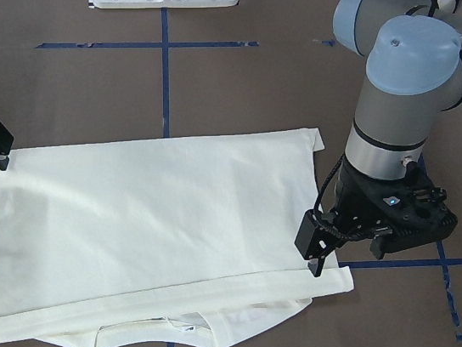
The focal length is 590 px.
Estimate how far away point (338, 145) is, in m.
0.932
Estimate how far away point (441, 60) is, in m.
0.512
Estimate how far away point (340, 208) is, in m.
0.660
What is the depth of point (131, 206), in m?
0.858
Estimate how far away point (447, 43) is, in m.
0.515
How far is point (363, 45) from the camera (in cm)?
68.9
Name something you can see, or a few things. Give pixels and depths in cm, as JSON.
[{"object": "cream long-sleeve shirt", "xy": [96, 249], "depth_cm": 82.9}]
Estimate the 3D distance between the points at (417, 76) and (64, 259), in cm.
53.1
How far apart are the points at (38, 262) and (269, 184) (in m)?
0.352
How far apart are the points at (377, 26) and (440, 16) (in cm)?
7.1
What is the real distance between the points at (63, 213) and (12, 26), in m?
0.374
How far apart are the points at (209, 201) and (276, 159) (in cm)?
12.1
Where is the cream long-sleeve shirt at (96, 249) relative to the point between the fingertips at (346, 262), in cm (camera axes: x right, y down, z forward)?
-33.5, -0.9, 7.8
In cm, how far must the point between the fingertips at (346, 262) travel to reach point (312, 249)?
9.0
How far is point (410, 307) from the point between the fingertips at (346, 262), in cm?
14.8
